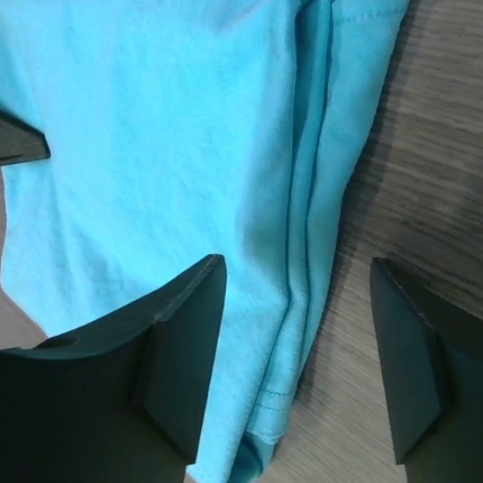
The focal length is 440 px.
<question>Determine the left-right offset of the cloth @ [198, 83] from the fingertips. Give it in m.</question>
<answer>0.036 m to the left.</answer>
<question>How far ahead of the fingertips is the cloth, measured along the gripper's pointing direction, in m?</question>
<answer>0.057 m.</answer>
